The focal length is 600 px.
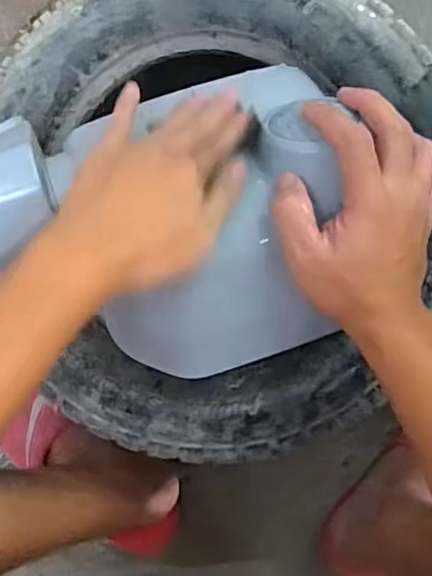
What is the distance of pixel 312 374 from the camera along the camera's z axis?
48.0cm

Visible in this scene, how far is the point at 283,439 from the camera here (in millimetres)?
491

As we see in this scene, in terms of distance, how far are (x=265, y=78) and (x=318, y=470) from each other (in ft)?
1.47

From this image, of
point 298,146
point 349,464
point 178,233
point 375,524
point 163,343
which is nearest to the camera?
point 178,233

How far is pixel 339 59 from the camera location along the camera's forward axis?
46.9 cm

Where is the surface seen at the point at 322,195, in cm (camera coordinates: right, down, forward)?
(6.9, -6.1, 39.6)

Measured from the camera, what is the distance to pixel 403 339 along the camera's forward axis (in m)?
0.38

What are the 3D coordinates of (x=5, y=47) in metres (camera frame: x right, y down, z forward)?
(-0.196, -0.224, 0.518)

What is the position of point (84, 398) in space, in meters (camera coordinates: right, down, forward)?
(-0.109, 0.089, 0.498)

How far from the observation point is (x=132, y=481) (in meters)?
0.61

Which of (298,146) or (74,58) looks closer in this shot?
(298,146)

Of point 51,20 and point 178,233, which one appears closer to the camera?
point 178,233

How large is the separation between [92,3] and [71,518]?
45.1 centimetres

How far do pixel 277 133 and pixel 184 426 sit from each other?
0.783 feet

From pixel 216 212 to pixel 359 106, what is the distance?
120 millimetres

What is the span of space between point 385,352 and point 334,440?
34.5 cm

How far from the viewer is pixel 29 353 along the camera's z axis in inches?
12.09

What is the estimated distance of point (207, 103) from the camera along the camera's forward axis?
42.1 cm

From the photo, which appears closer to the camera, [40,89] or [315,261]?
[315,261]

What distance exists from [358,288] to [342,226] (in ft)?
0.13

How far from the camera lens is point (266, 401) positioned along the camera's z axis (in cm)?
48.2

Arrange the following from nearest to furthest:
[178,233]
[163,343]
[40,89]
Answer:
[178,233] → [163,343] → [40,89]

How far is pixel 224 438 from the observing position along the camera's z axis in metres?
0.49
